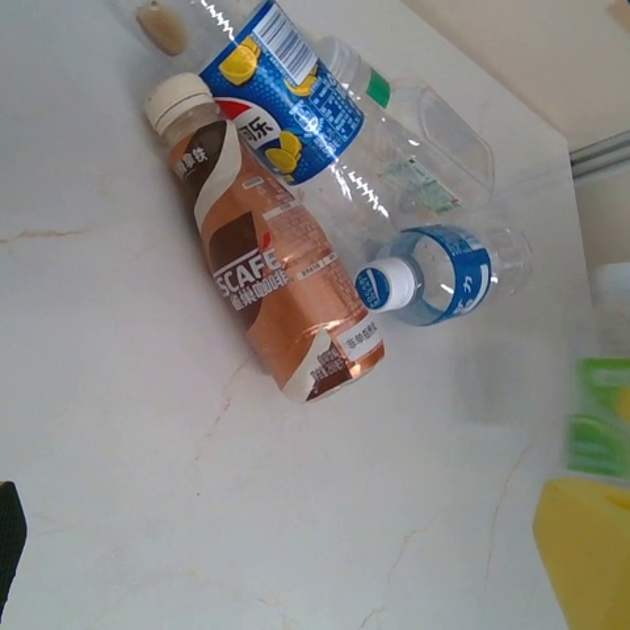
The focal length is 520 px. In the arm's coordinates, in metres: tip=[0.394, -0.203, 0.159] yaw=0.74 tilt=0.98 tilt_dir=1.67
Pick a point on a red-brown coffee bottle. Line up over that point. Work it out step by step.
Red-brown coffee bottle: pixel (281, 281)
Going straight down, the gripper lands at: (30, 483)
Gap right in the picture: about 0.082 m
Gap up in the picture: about 0.085 m
Picture right, in the arm's axes = (cos(yaw), sin(yaw)) = (cos(0.74), sin(0.74)) = (0.738, 0.674)
Picture up, in the arm's axes = (-sin(yaw), cos(yaw)) = (-0.674, 0.738)
Move = gap right * picture right + gap up * picture up = 0.082 * (0.738, 0.674) + 0.085 * (-0.674, 0.738) = (0.003, 0.118) m
New position = tip + move = (0.394, -0.203) + (0.003, 0.118) = (0.397, -0.085) m
Length of the move = sqrt(0.003^2 + 0.118^2) = 0.118 m
Lined up to begin with (within 0.02 m)? 0.118 >= 0.02, so no
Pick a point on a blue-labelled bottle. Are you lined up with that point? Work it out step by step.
Blue-labelled bottle: pixel (288, 92)
Going straight down, the gripper lands at: (30, 483)
Gap right in the picture: about 0.082 m
Gap up in the picture: about 0.181 m
Picture right, in the arm's axes = (cos(yaw), sin(yaw)) = (cos(0.74), sin(0.74)) = (0.738, 0.674)
Picture up, in the arm's axes = (-sin(yaw), cos(yaw)) = (-0.674, 0.738)
Move = gap right * picture right + gap up * picture up = 0.082 * (0.738, 0.674) + 0.181 * (-0.674, 0.738) = (-0.061, 0.189) m
New position = tip + move = (0.394, -0.203) + (-0.061, 0.189) = (0.333, -0.014) m
Length of the move = sqrt((-0.061)^2 + 0.189^2) = 0.199 m
Lined up (within 0.02 m)? 0.199 >= 0.02, so no
